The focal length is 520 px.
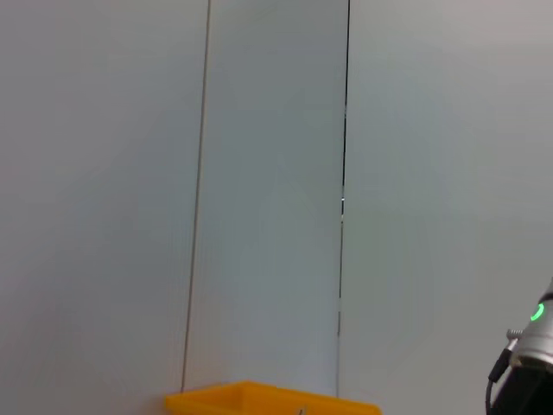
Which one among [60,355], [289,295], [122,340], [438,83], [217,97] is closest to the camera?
[60,355]

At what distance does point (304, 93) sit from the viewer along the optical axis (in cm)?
87.3

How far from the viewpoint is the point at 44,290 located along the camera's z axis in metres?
0.467

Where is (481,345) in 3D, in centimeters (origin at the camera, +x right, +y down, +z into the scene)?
(33.0, 21.2, 83.1)

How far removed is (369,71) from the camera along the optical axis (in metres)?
0.988

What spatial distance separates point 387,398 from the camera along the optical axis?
2.928 feet

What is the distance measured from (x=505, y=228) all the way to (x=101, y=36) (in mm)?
655

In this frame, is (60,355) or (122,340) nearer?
(60,355)

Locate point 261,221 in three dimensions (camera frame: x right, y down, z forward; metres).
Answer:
(-0.013, 0.017, 0.754)

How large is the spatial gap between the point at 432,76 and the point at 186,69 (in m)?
0.490

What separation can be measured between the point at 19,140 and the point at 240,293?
0.353 m

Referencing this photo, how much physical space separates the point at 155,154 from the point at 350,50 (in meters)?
0.566

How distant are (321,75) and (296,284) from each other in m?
0.369

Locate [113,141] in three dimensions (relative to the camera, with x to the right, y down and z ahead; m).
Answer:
(-0.159, -0.069, 0.536)

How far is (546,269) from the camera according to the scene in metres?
0.804

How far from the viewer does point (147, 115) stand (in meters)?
0.575

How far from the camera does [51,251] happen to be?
1.553 feet

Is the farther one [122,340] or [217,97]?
[217,97]

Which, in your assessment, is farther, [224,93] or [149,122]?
[224,93]

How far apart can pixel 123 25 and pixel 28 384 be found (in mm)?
358

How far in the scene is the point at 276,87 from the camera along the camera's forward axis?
2.627ft

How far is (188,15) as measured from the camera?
637mm

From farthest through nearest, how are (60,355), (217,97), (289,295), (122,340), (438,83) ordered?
(438,83), (289,295), (217,97), (122,340), (60,355)
